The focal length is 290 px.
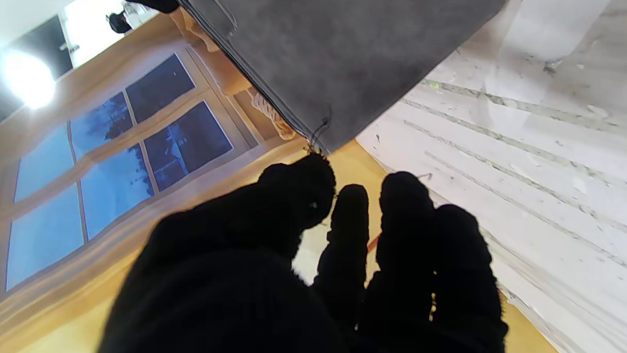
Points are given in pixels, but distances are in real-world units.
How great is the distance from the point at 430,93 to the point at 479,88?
7.2 centimetres

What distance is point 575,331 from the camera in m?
0.378

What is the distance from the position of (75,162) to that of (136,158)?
216 mm

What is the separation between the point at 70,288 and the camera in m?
0.609

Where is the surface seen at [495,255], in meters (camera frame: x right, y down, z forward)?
(0.278, 0.120, 0.443)

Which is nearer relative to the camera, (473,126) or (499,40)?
(499,40)

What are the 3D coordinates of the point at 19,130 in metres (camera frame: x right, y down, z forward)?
(-1.037, -0.160, 0.954)

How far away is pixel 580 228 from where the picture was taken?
263 mm

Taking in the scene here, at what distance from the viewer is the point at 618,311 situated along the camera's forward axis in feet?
0.933

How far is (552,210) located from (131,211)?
0.792 meters

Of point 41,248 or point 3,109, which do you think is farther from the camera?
point 3,109

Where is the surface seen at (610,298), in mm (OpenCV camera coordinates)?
(294, 121, 284)

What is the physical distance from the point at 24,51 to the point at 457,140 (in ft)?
17.385

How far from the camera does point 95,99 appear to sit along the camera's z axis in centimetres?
94.4

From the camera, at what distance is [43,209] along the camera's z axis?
29.51 inches

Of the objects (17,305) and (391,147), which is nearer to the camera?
(391,147)

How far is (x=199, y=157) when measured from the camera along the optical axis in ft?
2.409

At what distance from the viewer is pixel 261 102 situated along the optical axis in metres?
0.795

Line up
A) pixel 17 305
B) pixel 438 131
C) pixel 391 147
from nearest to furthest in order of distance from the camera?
pixel 438 131
pixel 391 147
pixel 17 305

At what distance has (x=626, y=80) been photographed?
166 mm

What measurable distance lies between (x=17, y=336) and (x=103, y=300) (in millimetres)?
207

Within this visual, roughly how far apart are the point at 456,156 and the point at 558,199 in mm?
122

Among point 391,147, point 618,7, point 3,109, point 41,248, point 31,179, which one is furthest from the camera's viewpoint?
point 3,109
